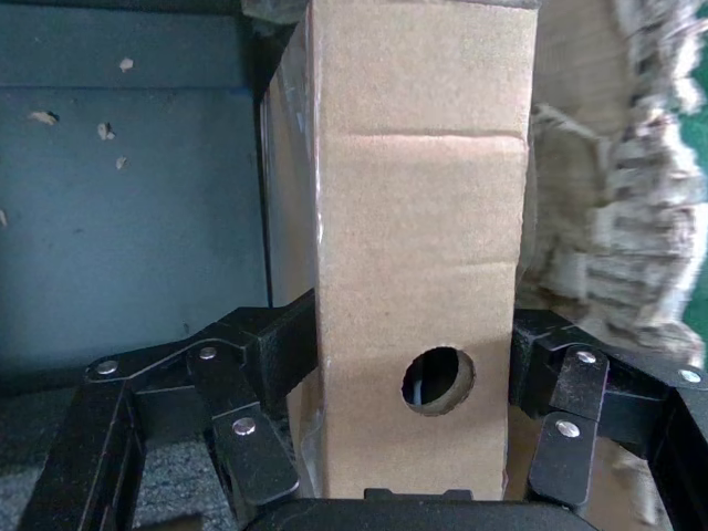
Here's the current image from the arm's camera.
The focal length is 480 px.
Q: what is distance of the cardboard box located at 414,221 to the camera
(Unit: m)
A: 0.116
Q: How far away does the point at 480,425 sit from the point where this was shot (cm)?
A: 12.7
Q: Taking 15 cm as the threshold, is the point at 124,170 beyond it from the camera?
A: yes
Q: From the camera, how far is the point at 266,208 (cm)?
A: 32.5
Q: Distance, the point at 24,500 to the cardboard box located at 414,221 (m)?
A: 0.223
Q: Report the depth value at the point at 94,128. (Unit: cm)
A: 29.3
